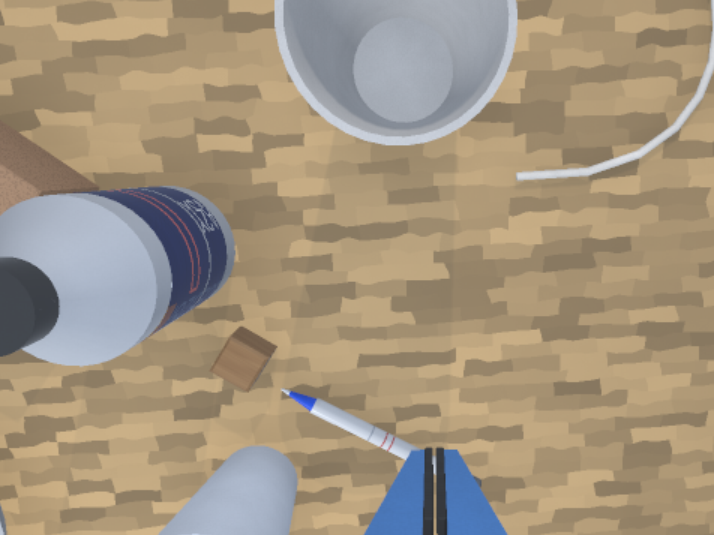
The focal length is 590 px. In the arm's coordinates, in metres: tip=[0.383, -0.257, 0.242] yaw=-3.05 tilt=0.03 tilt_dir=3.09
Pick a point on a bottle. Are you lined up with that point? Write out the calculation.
Bottle: at (92, 273)
Where the gripper would land: (424, 310)
Offset right in the picture ≈ -0.117 m
Offset up in the picture ≈ 0.044 m
Picture right, in the arm's axes = (cos(yaw), sin(yaw)) = (cos(-3.05), sin(-3.05)) = (-0.996, -0.091)
Picture up, in the arm's axes = (-sin(yaw), cos(yaw)) = (0.091, -0.996)
Move = offset right × picture right + offset up × picture up = -0.117 × (-0.996, -0.091) + 0.044 × (0.091, -0.996) = (0.121, -0.033) m
Goal = tip + move = (0.383, -0.257) + (0.121, -0.033) = (0.504, -0.290) m
Length of the move = √(0.121² + (-0.033)²) = 0.125 m
Lined up (within 0.02 m)? 0.125 ≥ 0.02, so no
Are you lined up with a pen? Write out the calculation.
Pen: at (357, 427)
Where the gripper would land: (424, 310)
Offset right in the picture ≈ -0.039 m
Offset up in the picture ≈ -0.068 m
Picture right, in the arm's axes = (cos(yaw), sin(yaw)) = (cos(-3.05), sin(-3.05)) = (-0.996, -0.091)
Picture up, in the arm's axes = (-sin(yaw), cos(yaw)) = (0.091, -0.996)
Move = offset right × picture right + offset up × picture up = -0.039 × (-0.996, -0.091) + (-0.068) × (0.091, -0.996) = (0.033, 0.071) m
Goal = tip + move = (0.383, -0.257) + (0.033, 0.071) = (0.416, -0.186) m
Length of the move = √(0.033² + 0.071²) = 0.078 m
Lined up (within 0.02 m)? 0.078 ≥ 0.02, so no
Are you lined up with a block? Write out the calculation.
Block: at (243, 358)
Where the gripper would land: (424, 310)
Offset right in the picture ≈ -0.097 m
Offset up in the picture ≈ -0.020 m
Picture right, in the arm's axes = (cos(yaw), sin(yaw)) = (cos(-3.05), sin(-3.05)) = (-0.996, -0.091)
Picture up, in the arm's axes = (-sin(yaw), cos(yaw)) = (0.091, -0.996)
Move = offset right × picture right + offset up × picture up = -0.097 × (-0.996, -0.091) + (-0.020) × (0.091, -0.996) = (0.095, 0.029) m
Goal = tip + move = (0.383, -0.257) + (0.095, 0.029) = (0.478, -0.228) m
Length of the move = √(0.095² + 0.029²) = 0.099 m
Lined up (within 0.02 m)? 0.099 ≥ 0.02, so no
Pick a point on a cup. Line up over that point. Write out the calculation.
Cup: at (396, 30)
Where the gripper would land: (424, 310)
Offset right in the picture ≈ -0.012 m
Offset up in the picture ≈ 0.149 m
Picture right, in the arm's axes = (cos(yaw), sin(yaw)) = (cos(-3.05), sin(-3.05)) = (-0.996, -0.091)
Picture up, in the arm's axes = (-sin(yaw), cos(yaw)) = (0.091, -0.996)
Move = offset right × picture right + offset up × picture up = -0.012 × (-0.996, -0.091) + 0.149 × (0.091, -0.996) = (0.026, -0.147) m
Goal = tip + move = (0.383, -0.257) + (0.026, -0.147) = (0.409, -0.404) m
Length of the move = √(0.026² + (-0.147)²) = 0.149 m
Already lined up (within 0.02 m)? 0.149 ≥ 0.02, so no
